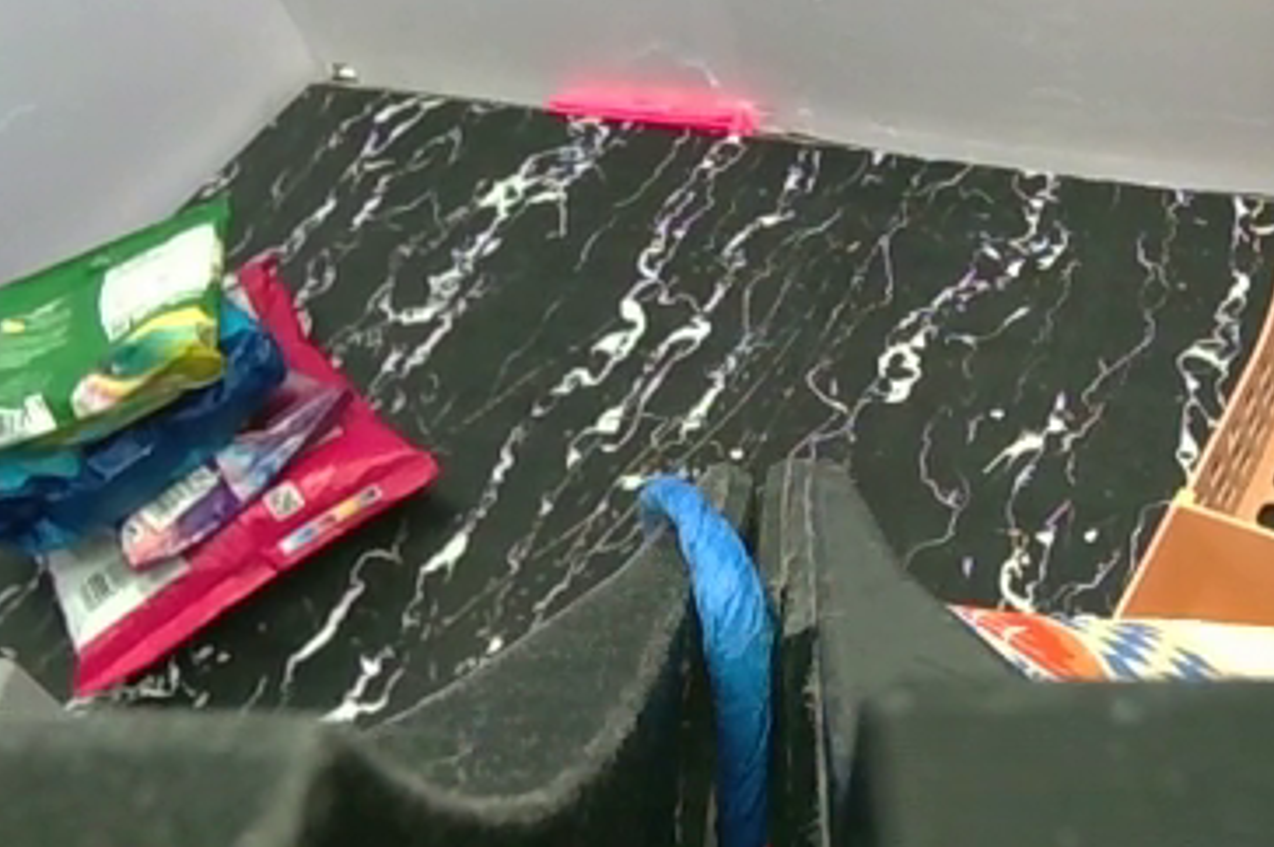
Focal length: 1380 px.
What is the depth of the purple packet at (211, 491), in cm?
65.2
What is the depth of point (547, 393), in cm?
77.0
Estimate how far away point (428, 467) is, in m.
0.71
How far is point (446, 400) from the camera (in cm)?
77.9
